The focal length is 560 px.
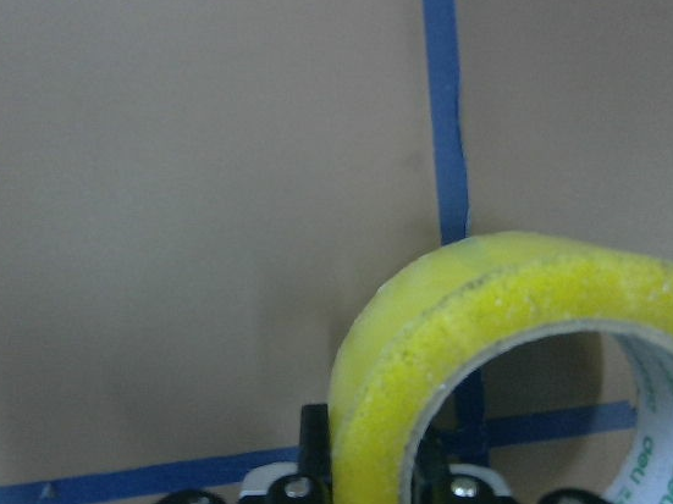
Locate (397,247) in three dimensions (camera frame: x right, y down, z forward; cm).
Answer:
(2.1, -0.2, 19.7)

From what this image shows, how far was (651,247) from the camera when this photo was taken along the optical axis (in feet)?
0.669

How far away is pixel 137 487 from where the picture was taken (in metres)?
0.202

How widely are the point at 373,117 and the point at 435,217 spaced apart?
0.041 m

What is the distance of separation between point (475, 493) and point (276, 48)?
14.5 cm

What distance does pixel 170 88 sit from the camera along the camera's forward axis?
186mm

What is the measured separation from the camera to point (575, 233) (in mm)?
201

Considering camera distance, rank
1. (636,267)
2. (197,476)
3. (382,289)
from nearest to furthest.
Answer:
(636,267)
(382,289)
(197,476)

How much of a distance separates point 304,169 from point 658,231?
0.418 feet

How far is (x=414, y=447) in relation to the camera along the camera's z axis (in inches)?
4.62

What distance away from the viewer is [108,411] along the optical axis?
0.649 ft

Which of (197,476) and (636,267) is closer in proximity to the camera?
(636,267)

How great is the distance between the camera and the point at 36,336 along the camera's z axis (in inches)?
7.61

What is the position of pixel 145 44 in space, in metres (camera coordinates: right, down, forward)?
(-0.063, -0.069, 0.184)

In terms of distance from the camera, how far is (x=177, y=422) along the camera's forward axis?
0.656 ft

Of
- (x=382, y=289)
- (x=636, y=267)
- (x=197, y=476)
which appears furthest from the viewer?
(x=197, y=476)

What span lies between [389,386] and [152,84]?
131 millimetres

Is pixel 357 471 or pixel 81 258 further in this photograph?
pixel 81 258

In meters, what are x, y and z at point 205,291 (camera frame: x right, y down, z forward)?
(-0.045, 0.014, 0.195)

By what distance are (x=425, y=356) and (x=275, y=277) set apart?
92 mm

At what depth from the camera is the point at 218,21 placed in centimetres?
18.4

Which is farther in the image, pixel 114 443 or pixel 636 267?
pixel 114 443

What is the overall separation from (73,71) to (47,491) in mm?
147
